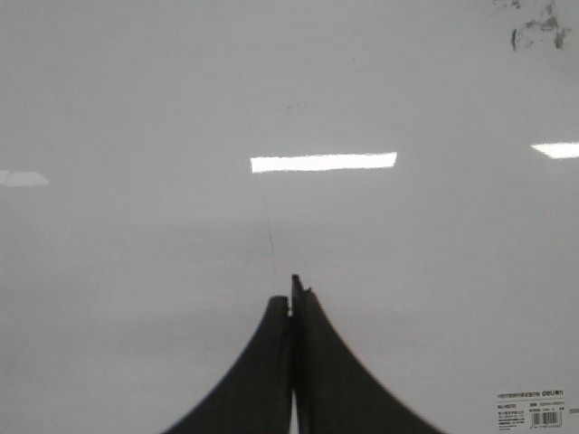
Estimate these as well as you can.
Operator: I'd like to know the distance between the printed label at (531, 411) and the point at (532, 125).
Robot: Straight line: 19.1 cm.
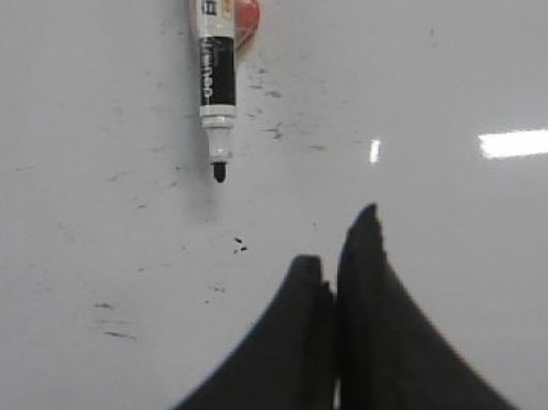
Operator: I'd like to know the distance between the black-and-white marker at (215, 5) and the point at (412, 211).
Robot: Straight line: 12.0 cm.
